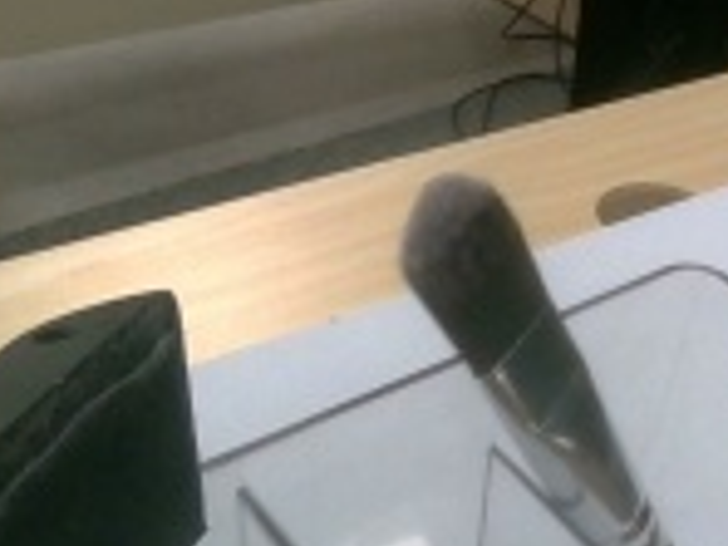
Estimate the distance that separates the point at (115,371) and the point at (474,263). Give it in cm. Just about 6.6 cm.
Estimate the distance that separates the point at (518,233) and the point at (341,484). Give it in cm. Just about 4.2 cm.
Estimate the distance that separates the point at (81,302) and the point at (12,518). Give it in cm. Just about 29.8 cm.
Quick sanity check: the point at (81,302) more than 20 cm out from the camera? Yes
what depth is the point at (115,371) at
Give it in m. Maybe 0.085 m.
